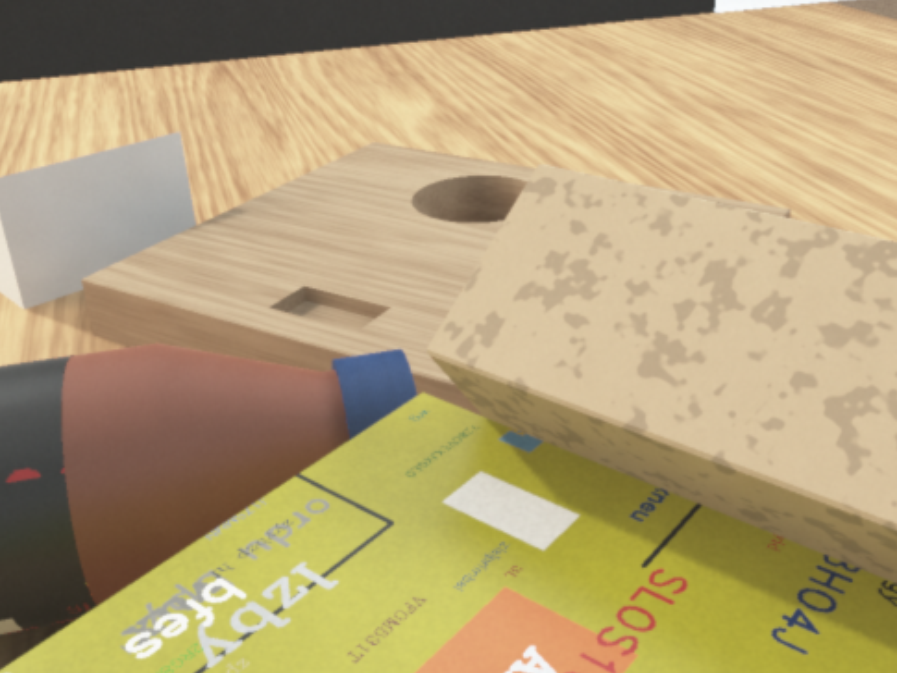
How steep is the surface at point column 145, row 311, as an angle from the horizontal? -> approx. 90°
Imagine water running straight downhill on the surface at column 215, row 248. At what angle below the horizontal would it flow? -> approx. 0°
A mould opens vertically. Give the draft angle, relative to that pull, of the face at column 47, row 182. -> approx. 0°
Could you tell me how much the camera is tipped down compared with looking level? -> approx. 29°
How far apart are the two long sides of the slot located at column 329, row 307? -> approx. 1.4cm
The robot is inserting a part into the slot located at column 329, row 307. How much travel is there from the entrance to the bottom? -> approx. 0.4cm
